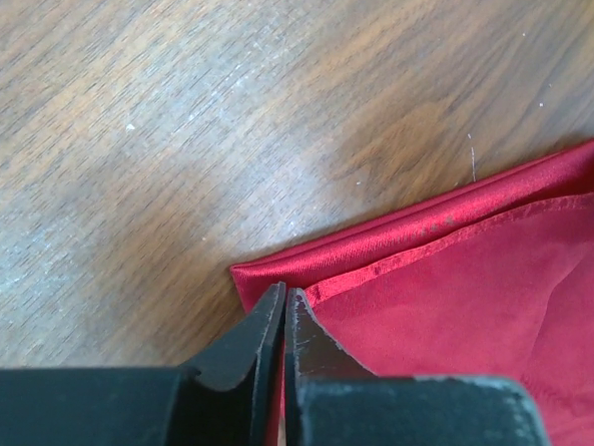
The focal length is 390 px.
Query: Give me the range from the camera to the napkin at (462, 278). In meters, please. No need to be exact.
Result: It's about 0.19 m away.
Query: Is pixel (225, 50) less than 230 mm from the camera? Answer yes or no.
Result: yes
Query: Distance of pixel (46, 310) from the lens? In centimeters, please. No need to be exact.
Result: Maybe 14 cm.
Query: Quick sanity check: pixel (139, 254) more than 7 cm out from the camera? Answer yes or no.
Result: yes
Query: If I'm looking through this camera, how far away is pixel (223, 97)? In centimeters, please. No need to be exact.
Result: It's 15 cm away.
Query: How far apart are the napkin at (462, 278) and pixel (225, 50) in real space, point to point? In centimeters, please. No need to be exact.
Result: About 15 cm.
